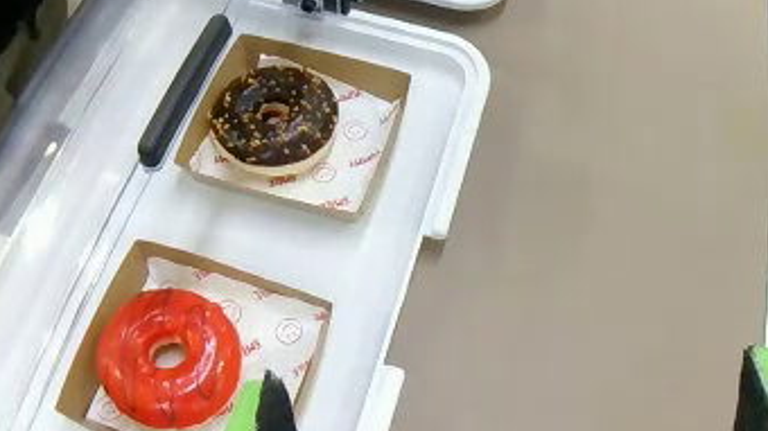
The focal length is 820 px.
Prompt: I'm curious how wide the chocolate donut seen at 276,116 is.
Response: The true width of the chocolate donut seen at 276,116 is 9.4 cm.

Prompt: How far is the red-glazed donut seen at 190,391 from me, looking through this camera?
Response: The image puts the red-glazed donut seen at 190,391 at a depth of 45.9 cm.

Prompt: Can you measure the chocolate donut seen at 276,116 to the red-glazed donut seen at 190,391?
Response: The segment joining the chocolate donut seen at 276,116 and the red-glazed donut seen at 190,391 has a length of 21.6 cm.

